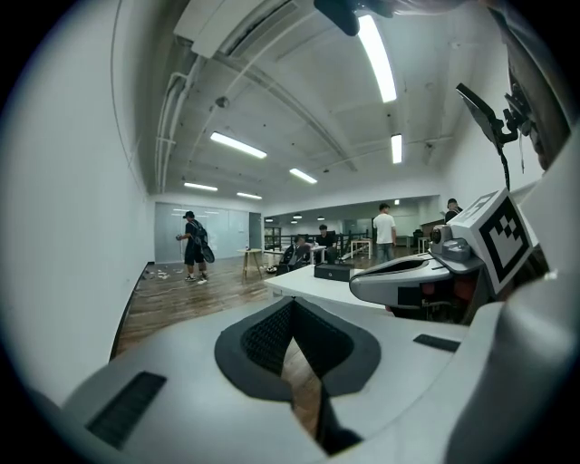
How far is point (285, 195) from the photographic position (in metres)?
6.443

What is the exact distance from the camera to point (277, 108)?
2206mm

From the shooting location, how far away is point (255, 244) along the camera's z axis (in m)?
6.677

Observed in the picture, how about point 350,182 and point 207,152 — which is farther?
point 350,182

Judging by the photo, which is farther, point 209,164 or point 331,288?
point 209,164

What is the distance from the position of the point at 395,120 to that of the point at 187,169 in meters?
6.468

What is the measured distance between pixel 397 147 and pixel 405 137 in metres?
0.829

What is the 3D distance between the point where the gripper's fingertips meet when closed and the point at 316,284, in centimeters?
74.3

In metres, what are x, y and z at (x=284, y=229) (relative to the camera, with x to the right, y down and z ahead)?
(-0.368, -0.010, 6.723)

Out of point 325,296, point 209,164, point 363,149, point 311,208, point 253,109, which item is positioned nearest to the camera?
point 325,296

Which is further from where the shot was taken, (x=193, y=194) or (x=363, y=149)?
(x=193, y=194)

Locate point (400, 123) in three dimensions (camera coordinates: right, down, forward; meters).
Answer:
(2.346, -2.304, 2.046)

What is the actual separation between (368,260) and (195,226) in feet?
17.412

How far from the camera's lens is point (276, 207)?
6.812 m

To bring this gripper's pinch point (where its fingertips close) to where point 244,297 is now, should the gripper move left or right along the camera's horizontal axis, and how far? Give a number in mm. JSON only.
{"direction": "left", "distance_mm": 807}

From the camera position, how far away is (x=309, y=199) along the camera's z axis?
567.3 centimetres

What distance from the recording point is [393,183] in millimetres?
3720

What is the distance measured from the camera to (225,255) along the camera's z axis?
5661 mm

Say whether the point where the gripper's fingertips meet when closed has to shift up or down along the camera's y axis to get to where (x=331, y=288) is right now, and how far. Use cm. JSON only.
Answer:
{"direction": "down", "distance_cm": 27.0}

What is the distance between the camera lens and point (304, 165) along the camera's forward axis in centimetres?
462.5

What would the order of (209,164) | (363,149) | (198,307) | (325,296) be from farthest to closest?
(209,164) > (363,149) > (198,307) > (325,296)

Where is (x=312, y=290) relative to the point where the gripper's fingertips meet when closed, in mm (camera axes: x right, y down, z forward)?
(103, 272, 588)

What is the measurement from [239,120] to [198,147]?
5.657 ft

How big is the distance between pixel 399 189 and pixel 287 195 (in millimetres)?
4524

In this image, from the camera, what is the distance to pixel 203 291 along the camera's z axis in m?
2.213

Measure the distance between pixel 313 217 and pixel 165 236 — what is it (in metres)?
6.050

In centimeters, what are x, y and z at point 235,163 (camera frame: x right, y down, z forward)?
(-199.4, -235.2, 438.4)
